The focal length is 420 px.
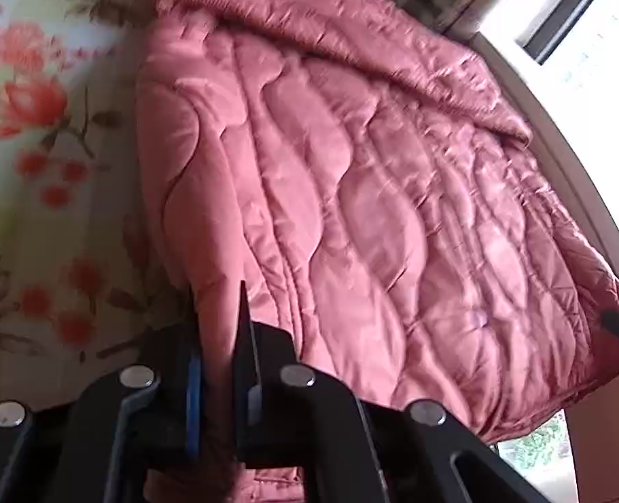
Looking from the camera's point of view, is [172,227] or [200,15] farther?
[200,15]

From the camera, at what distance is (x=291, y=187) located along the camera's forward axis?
179 mm

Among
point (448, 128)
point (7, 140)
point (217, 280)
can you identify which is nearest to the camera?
point (217, 280)

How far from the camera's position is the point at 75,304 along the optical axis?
17.2 centimetres

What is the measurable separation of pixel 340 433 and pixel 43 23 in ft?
1.090

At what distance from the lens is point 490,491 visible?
5.9 cm

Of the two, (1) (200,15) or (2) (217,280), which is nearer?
(2) (217,280)

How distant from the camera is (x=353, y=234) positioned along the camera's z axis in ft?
0.600

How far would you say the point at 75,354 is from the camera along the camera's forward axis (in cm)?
16.2

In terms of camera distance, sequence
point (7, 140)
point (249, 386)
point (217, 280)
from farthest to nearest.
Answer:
point (7, 140)
point (217, 280)
point (249, 386)

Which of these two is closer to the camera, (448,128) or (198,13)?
(198,13)

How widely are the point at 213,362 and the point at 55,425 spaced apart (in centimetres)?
3.9

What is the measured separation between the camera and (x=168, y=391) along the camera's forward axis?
7.7cm

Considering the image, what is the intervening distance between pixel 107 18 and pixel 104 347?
0.870 feet

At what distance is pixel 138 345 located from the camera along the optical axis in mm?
181

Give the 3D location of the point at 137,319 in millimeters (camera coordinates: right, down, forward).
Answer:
(-80, 34, 187)

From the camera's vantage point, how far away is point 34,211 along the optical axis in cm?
17.9

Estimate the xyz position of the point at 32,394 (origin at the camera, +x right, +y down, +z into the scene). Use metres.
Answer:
(-0.112, 0.066, 0.143)

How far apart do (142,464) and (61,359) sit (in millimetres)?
120

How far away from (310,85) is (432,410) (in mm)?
209

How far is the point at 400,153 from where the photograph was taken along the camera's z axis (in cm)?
24.2

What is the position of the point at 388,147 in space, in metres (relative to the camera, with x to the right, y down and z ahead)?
(0.048, -0.059, 0.240)

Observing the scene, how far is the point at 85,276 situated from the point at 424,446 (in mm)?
172
